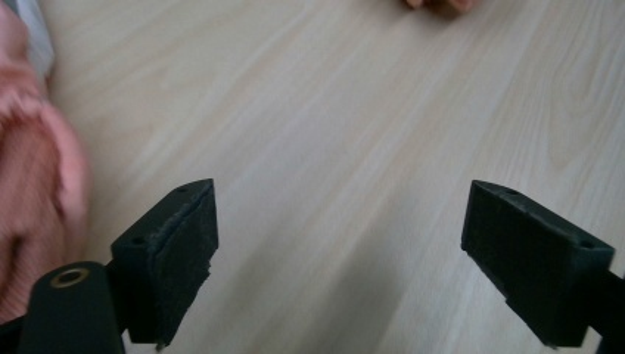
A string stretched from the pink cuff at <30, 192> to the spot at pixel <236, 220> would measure 6.6 centimeters.
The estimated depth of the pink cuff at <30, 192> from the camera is 8.3 centimeters.
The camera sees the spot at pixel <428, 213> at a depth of 13.8 centimeters.
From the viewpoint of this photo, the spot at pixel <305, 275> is 12.4 centimeters away.
